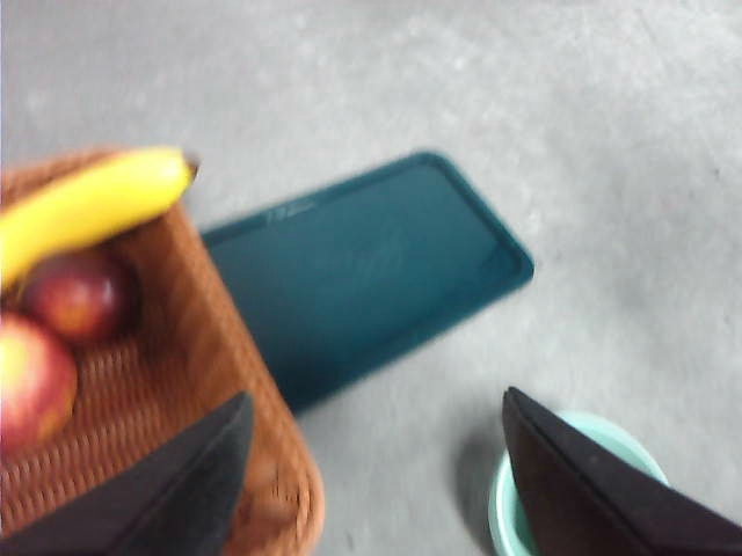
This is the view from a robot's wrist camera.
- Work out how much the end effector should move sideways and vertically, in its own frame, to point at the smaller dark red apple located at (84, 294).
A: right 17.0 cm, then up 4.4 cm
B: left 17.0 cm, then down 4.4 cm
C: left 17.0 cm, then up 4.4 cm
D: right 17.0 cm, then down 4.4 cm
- B
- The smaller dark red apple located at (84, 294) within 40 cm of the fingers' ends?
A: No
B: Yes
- B
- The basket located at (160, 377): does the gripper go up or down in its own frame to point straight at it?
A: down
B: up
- A
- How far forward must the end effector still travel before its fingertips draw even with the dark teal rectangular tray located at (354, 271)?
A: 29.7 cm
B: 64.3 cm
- A
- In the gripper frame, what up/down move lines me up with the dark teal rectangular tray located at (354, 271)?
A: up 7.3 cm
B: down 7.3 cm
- B
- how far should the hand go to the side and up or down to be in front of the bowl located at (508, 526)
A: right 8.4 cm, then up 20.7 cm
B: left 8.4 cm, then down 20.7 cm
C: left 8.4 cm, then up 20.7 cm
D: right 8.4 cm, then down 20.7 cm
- D
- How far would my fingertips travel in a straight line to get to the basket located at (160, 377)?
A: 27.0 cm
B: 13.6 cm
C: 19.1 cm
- A
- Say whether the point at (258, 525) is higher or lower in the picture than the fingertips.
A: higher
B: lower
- B
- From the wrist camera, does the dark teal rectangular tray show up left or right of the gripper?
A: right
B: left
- B
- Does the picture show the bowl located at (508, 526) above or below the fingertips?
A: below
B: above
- A
